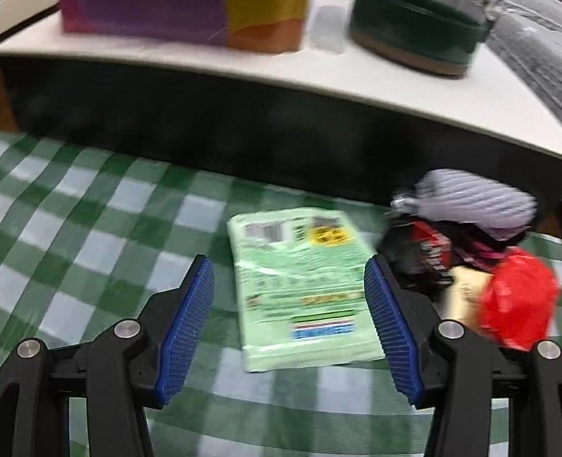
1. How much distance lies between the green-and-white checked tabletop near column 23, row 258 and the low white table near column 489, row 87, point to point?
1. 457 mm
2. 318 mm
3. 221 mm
1. 457 mm
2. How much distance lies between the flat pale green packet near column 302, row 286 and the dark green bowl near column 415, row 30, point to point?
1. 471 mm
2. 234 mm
2. 234 mm
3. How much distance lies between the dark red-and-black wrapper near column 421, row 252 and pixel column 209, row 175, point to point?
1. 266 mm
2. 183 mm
2. 183 mm
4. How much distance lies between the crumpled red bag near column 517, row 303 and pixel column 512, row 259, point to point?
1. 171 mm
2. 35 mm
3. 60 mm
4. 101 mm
2. 35 mm
